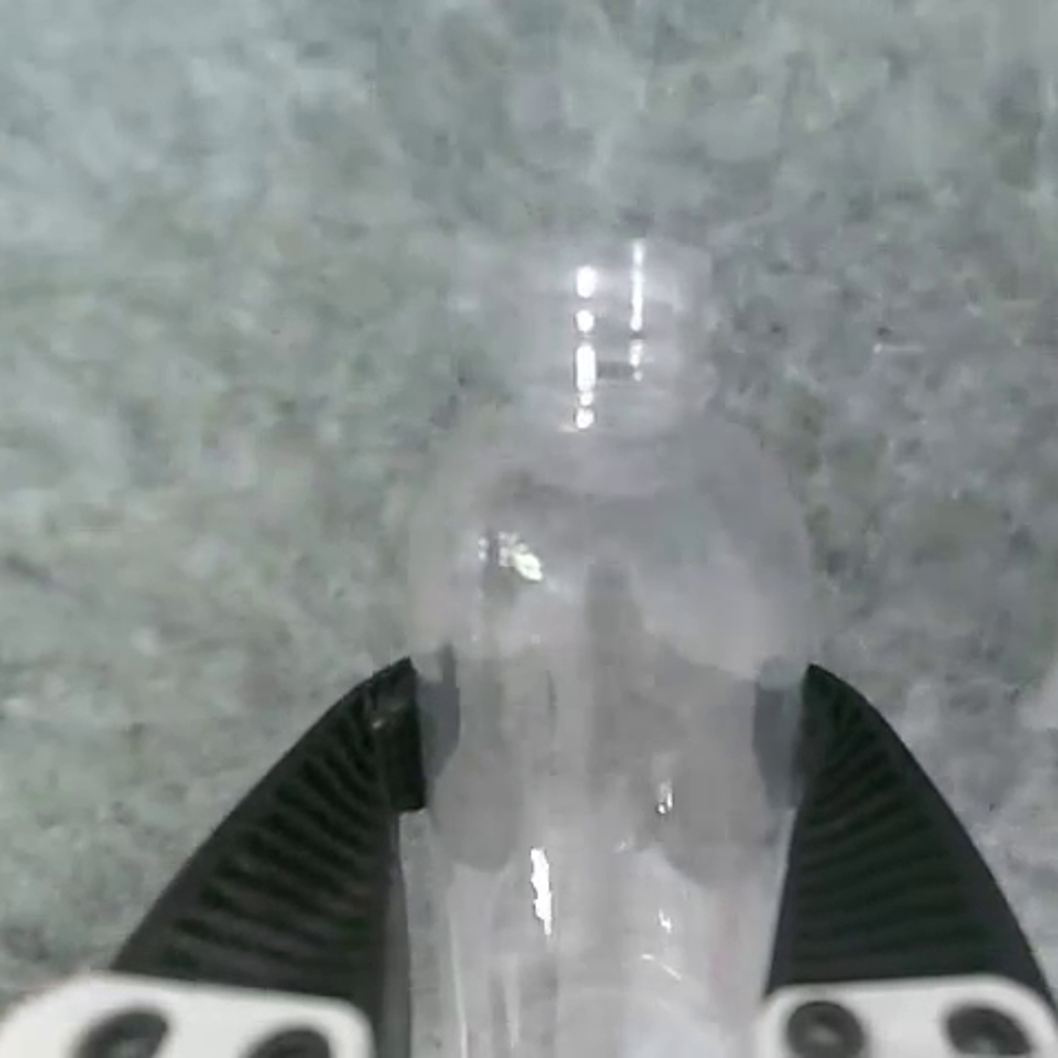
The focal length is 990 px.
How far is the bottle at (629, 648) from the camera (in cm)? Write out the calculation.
Physical size ~ 5.1 cm
Edges: (411, 648), (810, 648)
Size in pixels = 810 - 411 = 399 px
Distance from the camera = focal length * physical size / size in pixels = 990 * 5.1 / 399 = 12.7 cm
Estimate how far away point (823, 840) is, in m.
0.098
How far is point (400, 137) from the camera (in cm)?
11.2
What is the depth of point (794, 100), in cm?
10.9
